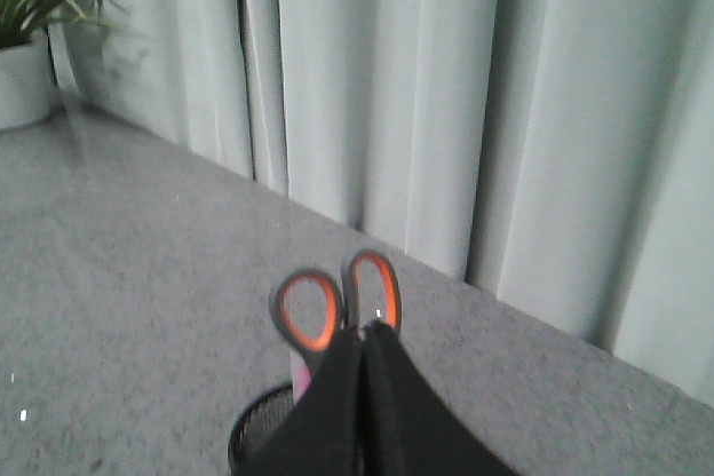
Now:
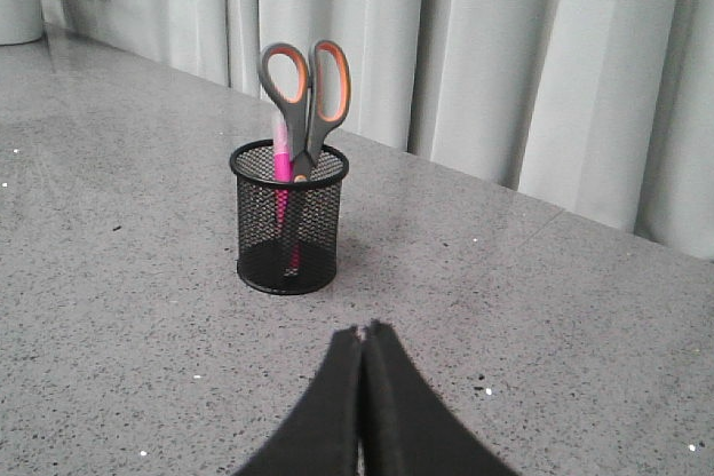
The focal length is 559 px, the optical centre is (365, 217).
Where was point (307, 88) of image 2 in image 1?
[339, 321]
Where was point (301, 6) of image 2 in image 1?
[333, 104]
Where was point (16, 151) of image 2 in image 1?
out of view
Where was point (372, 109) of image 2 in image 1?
[421, 230]
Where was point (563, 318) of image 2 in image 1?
out of view
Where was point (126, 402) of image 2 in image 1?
out of view
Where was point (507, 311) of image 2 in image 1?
out of view
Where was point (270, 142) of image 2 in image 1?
[292, 390]
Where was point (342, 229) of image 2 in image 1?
hidden
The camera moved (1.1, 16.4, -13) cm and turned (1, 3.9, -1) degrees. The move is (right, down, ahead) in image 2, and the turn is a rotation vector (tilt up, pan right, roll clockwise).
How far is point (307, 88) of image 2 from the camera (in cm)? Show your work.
Match in image 1: (339, 321)
Lens distortion: small
With the camera's turn undone = (339, 321) rotated by (-1, -3.9, 1) degrees = (299, 331)
Parallax in y = 331 − 88 = 243 px
Pixels from centre = 331 − 217 = 114 px
Depth = (focal length × move down − pixels from centre × move ahead) / parallax = (559 × 16.4 − 114 × (-13)) / 243 = (9167.6 − (-1482)) / 243 = 10649.6 / 243 = 43.8 cm
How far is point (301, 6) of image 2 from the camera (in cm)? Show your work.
Match in image 1: (333, 104)
Lens distortion: small
With the camera's turn undone = (333, 104) rotated by (-1, -3.9, 1) degrees = (297, 113)
Parallax in y = 113 − 6 = 107 px
Pixels from centre = 113 − 217 = -104 px
Depth = (focal length × move down − pixels from centre × move ahead) / parallax = (559 × 16.4 − (-104) × (-13)) / 107 = (9167.6 − 1352) / 107 = 7815.6 / 107 = 73.0 cm
